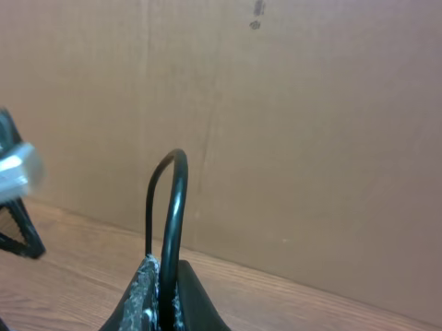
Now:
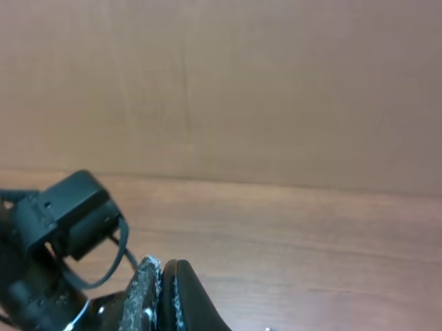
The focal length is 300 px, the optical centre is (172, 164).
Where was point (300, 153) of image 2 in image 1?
[312, 248]
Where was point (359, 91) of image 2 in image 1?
[386, 197]
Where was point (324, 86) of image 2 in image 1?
[349, 183]
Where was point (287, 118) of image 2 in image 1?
[305, 208]
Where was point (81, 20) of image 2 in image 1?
[119, 68]
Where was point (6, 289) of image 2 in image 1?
moved
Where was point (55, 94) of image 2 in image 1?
[75, 131]
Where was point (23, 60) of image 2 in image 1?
[54, 92]
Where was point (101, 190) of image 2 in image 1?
moved
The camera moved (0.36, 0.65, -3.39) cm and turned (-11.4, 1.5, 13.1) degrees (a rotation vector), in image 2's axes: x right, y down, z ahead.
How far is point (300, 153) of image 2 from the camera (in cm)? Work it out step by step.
Match in image 1: (312, 248)
Lens distortion: small
Corrected for the turn = (312, 248) rotated by (11.4, -1.5, -13.1) degrees = (307, 155)
Parallax in x = 307 - 300 = 7 px, too small to triangulate
Depth by eye: about 67.7 cm
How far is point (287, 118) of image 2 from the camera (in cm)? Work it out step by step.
Match in image 1: (305, 208)
Lens distortion: small
Corrected for the turn = (305, 208) rotated by (11.4, -1.5, -13.1) degrees = (295, 118)
Parallax in x = 295 - 287 = 8 px, too small to triangulate
Depth by eye: about 62.1 cm
